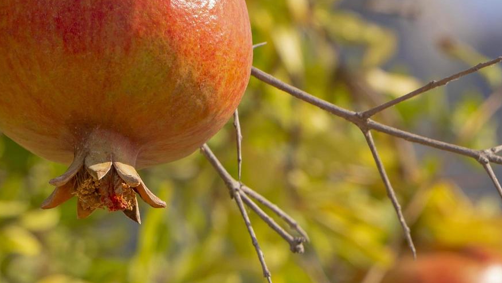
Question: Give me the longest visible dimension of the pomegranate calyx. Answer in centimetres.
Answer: 3.5 cm, roughly.

